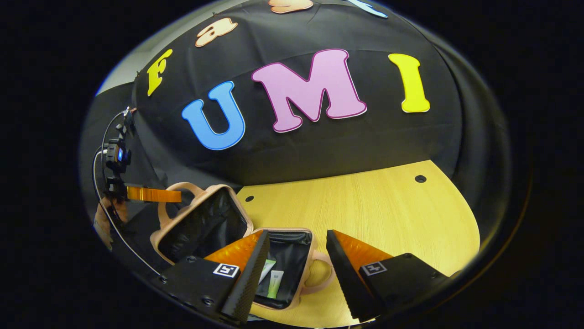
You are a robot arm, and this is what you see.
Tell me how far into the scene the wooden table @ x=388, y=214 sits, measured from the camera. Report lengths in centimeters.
~40.7 cm.

